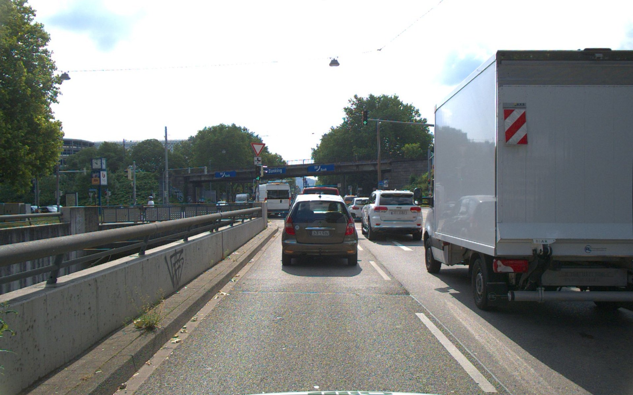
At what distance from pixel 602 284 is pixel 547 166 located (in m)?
1.91

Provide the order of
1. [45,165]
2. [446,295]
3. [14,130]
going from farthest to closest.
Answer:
[45,165]
[14,130]
[446,295]

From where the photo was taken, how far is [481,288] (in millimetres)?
7367

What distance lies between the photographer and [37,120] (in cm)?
3716

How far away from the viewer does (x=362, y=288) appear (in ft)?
30.2

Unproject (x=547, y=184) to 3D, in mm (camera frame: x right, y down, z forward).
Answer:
(2758, -113, 6492)

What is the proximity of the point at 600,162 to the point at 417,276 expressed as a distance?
4.68 meters

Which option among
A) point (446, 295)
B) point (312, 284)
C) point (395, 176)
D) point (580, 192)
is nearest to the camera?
point (580, 192)

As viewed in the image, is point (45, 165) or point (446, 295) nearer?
point (446, 295)

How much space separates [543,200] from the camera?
6.49 metres

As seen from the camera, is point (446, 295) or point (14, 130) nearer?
point (446, 295)

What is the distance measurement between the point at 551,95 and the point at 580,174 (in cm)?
99

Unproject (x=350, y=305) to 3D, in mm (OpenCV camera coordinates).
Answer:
(407, 1517, 7577)

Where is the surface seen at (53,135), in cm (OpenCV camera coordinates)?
(-1910, -403, 3793)

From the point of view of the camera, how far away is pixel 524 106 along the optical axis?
6512 mm

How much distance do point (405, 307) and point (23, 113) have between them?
3525 centimetres

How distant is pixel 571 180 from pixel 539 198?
1.45 feet

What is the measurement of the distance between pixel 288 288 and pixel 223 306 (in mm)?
1734

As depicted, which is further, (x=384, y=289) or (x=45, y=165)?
(x=45, y=165)

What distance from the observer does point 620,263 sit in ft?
24.4

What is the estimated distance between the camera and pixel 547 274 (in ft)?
22.4

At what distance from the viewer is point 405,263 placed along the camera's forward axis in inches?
496

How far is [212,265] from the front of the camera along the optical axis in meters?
10.7
